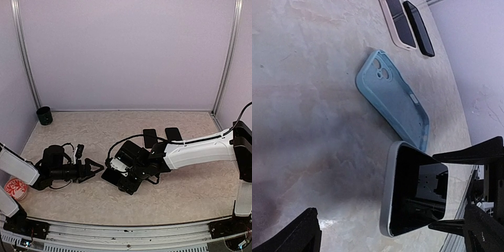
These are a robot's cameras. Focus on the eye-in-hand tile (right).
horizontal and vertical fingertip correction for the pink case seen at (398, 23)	Right 2 centimetres, up 12 centimetres.
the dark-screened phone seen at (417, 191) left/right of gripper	Right.
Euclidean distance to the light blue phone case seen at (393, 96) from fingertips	17 centimetres.
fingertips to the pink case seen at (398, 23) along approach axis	28 centimetres.
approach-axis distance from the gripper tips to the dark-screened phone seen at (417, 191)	4 centimetres.
